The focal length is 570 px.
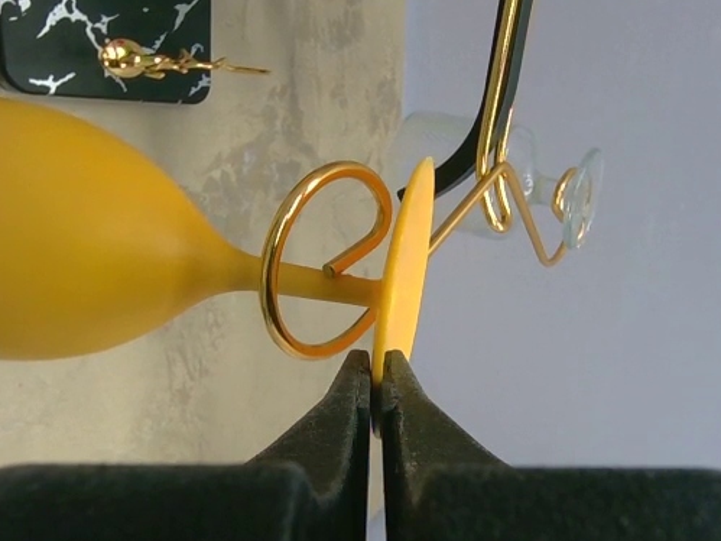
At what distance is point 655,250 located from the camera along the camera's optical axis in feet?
1.873

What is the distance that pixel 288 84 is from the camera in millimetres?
505

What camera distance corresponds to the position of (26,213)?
14.3cm

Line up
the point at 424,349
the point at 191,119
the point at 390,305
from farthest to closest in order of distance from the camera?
the point at 424,349 > the point at 191,119 > the point at 390,305

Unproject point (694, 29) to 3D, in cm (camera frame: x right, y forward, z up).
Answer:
(29.5, 49.3, 21.3)

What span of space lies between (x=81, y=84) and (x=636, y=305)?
1.805 feet

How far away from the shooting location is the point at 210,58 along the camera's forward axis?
41.2 centimetres

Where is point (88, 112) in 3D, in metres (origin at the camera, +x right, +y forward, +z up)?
(-0.174, 0.370, 0.101)

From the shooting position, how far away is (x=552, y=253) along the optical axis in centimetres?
32.6

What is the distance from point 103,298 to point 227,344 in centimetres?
37.4

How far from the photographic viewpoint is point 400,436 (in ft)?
0.282

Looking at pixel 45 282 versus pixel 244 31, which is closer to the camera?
pixel 45 282

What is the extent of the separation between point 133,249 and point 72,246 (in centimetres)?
1.4

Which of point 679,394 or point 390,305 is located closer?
point 390,305

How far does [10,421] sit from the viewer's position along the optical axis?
1.222ft

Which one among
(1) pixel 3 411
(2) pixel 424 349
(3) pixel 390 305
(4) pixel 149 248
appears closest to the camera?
(3) pixel 390 305

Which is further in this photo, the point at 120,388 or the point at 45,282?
the point at 120,388

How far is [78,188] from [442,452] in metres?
0.119

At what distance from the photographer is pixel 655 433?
63.3 centimetres

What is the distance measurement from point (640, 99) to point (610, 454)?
416mm

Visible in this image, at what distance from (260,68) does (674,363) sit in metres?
0.513

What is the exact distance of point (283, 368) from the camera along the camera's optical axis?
590 mm

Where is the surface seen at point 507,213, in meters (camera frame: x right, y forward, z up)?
(0.061, 0.233, 0.023)
